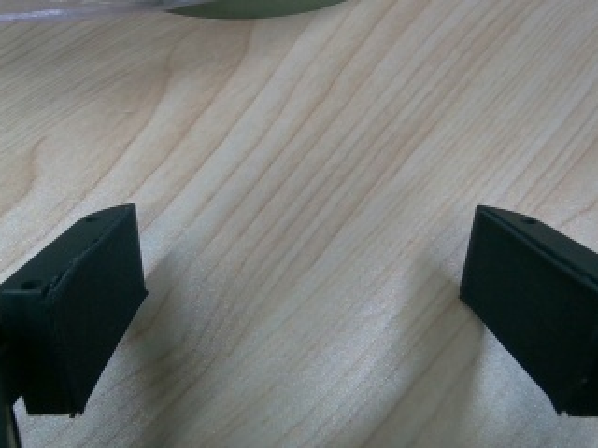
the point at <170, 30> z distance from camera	13.9 centimeters
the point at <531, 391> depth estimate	9.6 centimeters
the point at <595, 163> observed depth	12.5 centimeters
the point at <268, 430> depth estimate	8.8 centimeters
